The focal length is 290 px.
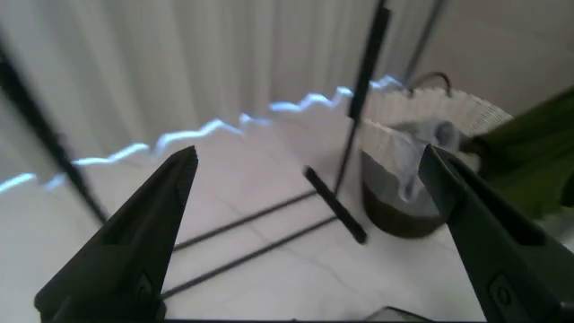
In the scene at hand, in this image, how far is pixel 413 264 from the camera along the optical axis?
40.75 inches

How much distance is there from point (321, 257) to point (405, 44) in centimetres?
141.3

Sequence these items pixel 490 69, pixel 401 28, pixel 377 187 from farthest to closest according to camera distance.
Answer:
pixel 401 28
pixel 490 69
pixel 377 187

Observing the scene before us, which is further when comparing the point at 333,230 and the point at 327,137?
the point at 327,137

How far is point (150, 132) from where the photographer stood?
127.2 centimetres

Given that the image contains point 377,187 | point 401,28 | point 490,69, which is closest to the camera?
point 377,187

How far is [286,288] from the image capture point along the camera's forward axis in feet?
3.114

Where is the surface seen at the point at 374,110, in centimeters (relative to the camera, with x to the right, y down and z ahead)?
(30.4, -18.4, 100.4)

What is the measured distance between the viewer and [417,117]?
3.511 ft

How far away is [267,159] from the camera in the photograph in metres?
1.366

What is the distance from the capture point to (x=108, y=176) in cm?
122.6

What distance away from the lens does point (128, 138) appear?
128.5 cm

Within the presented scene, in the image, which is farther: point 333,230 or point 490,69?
point 490,69

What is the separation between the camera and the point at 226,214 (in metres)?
1.134

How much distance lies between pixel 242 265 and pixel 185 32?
35.01 inches

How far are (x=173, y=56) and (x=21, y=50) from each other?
1.508 ft

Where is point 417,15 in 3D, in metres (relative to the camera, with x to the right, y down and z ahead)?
(0.741, -0.840, 1.632)

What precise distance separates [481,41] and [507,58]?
0.144 metres

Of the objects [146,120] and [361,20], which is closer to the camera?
[146,120]

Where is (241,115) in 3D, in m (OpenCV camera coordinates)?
(-0.224, -0.244, 1.462)

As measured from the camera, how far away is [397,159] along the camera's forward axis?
80.8cm

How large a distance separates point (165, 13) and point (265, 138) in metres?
0.684

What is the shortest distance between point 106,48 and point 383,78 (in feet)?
5.113
